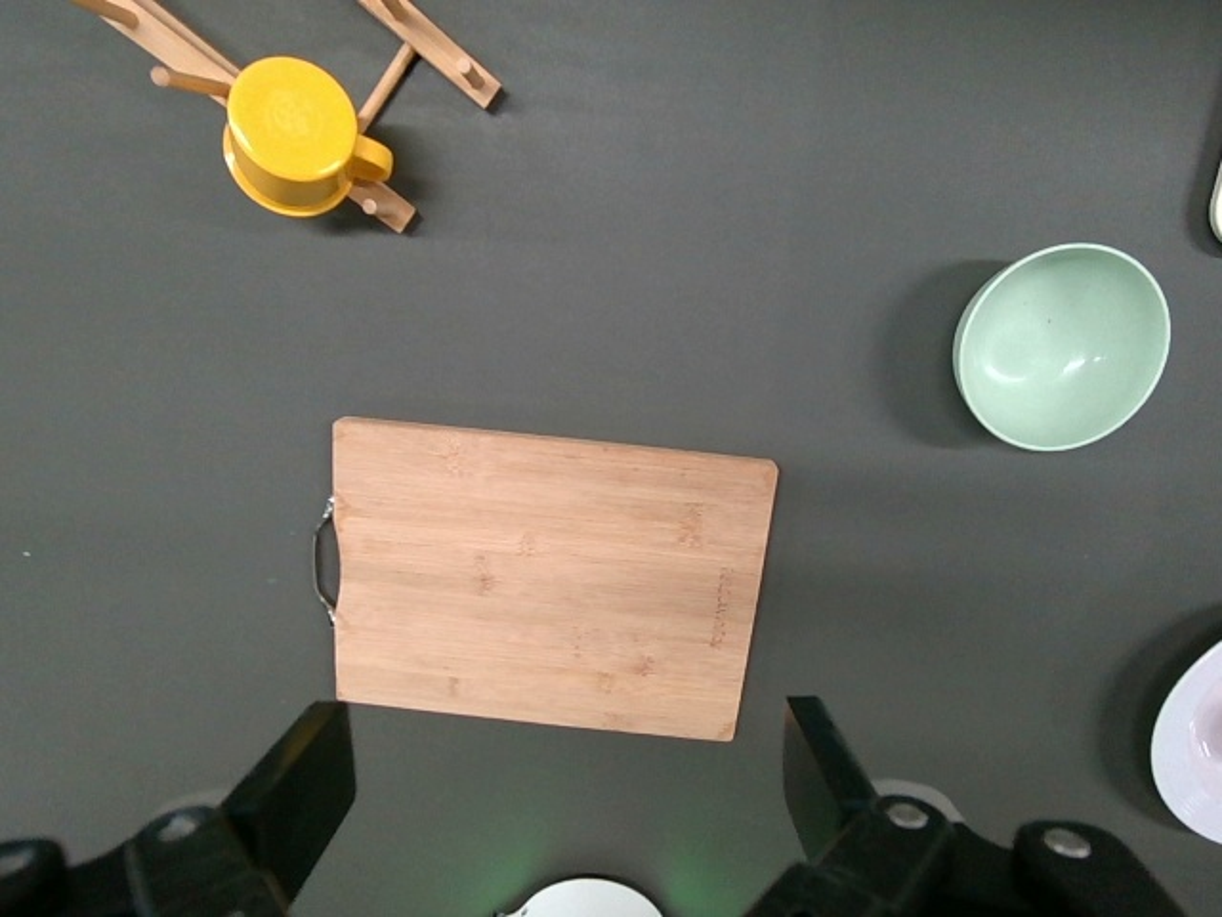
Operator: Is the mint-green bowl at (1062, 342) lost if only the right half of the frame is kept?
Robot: No
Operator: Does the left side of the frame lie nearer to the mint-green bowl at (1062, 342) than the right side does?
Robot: No
